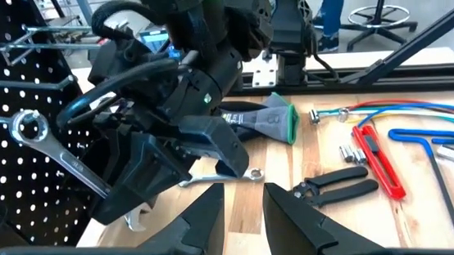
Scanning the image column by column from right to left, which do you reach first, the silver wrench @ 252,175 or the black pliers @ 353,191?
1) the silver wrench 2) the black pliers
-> 2
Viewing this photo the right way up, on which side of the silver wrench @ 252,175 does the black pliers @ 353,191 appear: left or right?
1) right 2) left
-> 1
